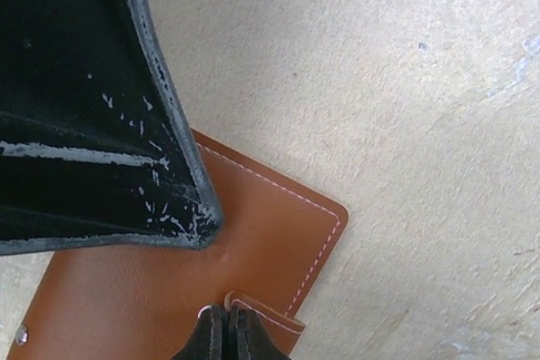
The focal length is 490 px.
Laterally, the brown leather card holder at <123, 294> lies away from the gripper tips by 3.9 centimeters to the left.
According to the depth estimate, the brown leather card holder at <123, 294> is 17.1 centimeters from the camera.
